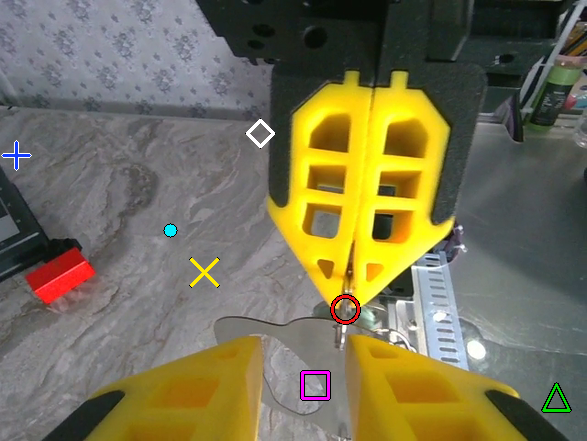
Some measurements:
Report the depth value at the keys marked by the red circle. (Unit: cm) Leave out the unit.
10.6
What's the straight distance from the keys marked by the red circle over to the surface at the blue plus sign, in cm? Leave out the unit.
70.0
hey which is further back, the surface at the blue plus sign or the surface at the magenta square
surface at the blue plus sign
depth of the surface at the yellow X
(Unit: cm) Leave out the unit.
44.4
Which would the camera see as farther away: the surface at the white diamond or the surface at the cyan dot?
surface at the white diamond
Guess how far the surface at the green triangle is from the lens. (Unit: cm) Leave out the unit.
35.0
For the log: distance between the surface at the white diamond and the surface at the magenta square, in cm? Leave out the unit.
43.4
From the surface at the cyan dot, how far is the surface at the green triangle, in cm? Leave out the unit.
47.7
